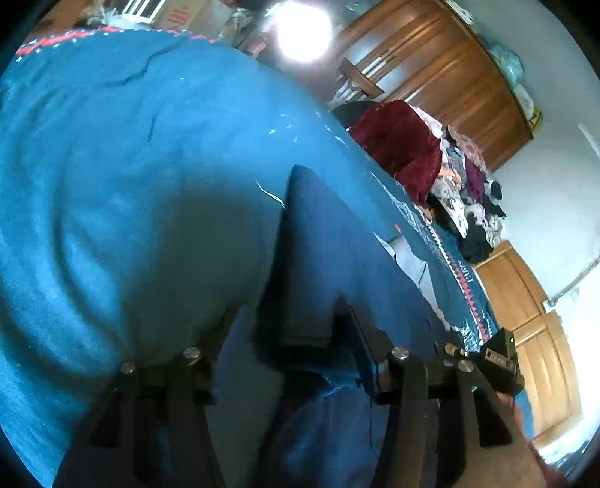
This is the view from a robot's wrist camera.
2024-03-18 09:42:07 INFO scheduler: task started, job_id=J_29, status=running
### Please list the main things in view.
Blue cloth, navy garment, clothes pile, wooden furniture, gripper jaws, bright light

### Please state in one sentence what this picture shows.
The picture shows a gripper positioned at a folded navy garment on a blue cloth, with a heap of clothes and wooden furniture behind it.

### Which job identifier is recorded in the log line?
J_29

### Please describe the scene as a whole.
A tilted, wide-angle view shows a blue cloth-covered surface with a folded navy garment on it and dark gripper jaws in the foreground. A pile of assorted clothes, including a dark red item, lies further back. Brown wooden panelled furniture, a pale wall and a bright light are visible in the background.

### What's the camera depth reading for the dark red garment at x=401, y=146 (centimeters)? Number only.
126.8

